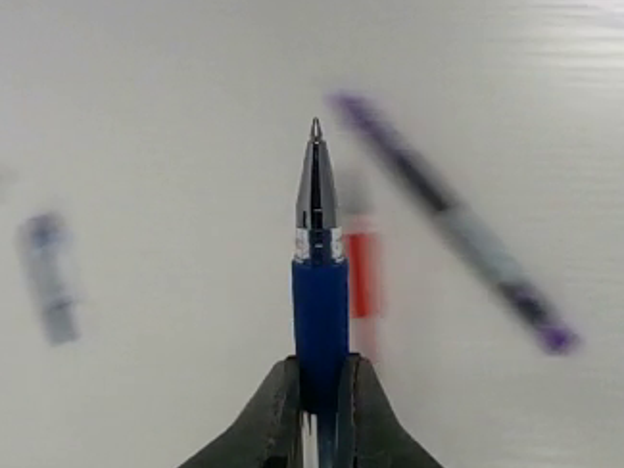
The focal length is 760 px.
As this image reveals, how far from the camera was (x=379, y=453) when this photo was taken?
94mm

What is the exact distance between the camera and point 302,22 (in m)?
0.271

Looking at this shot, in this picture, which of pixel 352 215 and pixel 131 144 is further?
pixel 131 144

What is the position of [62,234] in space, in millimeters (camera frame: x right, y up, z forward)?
(-98, -1, 305)

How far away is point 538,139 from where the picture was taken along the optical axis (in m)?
0.247

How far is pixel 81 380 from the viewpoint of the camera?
12.02 inches

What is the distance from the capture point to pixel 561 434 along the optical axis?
24.7 cm

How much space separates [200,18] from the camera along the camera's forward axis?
0.929ft

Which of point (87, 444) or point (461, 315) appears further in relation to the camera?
point (87, 444)

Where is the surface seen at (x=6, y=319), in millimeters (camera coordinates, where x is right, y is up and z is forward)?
(-125, -35, 315)

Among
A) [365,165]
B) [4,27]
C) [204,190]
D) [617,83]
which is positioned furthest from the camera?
[4,27]

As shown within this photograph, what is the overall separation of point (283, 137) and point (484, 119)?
71mm

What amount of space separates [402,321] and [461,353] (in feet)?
0.077

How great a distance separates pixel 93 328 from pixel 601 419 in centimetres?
19.3

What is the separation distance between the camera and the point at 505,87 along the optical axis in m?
0.250

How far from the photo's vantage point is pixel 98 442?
0.304 metres

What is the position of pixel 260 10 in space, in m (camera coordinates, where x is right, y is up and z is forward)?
(-0.018, 0.079, 0.276)

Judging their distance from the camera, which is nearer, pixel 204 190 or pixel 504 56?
pixel 504 56

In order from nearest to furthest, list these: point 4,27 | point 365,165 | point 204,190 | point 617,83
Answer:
point 617,83, point 365,165, point 204,190, point 4,27

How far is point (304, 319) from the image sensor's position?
0.451 feet

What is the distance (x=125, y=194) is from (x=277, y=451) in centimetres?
21.5

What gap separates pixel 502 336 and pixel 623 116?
0.081 metres

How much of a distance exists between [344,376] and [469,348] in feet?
0.447
